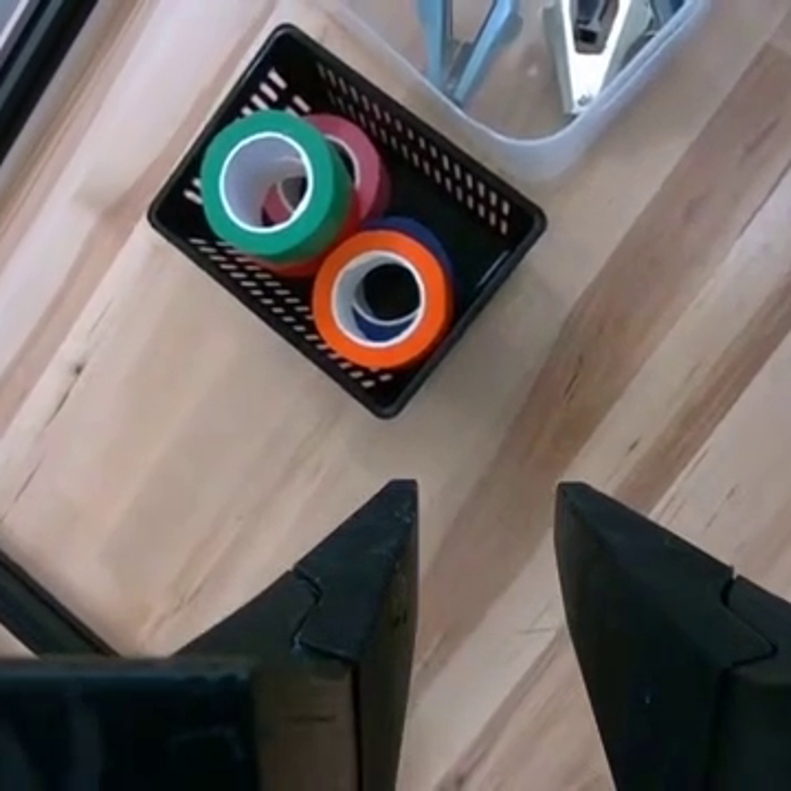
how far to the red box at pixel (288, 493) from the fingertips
I can't find the red box in this picture.

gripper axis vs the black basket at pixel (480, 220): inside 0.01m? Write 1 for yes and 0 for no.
0

